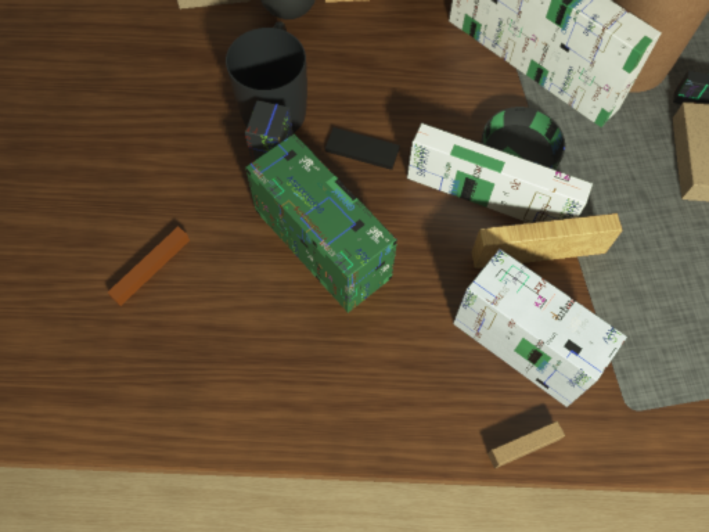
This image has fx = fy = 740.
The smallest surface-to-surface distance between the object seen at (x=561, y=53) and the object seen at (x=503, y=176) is 0.12 meters.
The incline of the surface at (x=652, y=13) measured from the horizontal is 89 deg.
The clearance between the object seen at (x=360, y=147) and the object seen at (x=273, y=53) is 0.03 meters.
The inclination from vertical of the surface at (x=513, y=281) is 90 deg.
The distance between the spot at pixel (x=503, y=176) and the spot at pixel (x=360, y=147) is 0.16 meters.
